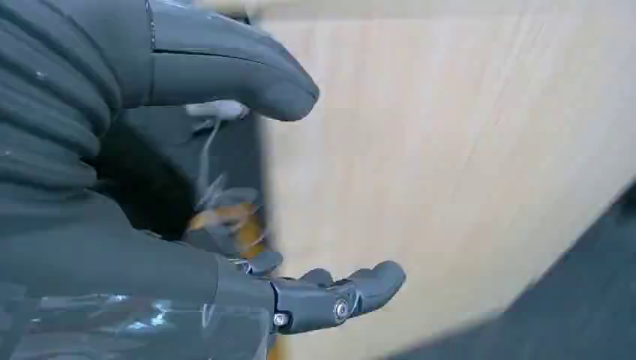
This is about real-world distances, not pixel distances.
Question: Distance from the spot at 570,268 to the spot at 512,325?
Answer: approx. 12.8 inches

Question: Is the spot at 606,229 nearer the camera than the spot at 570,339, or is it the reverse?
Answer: the spot at 570,339

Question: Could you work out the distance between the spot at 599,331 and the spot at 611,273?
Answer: approx. 9.5 inches

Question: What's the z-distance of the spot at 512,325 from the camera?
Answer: approx. 32.0 inches

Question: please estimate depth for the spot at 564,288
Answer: approx. 36.0 inches

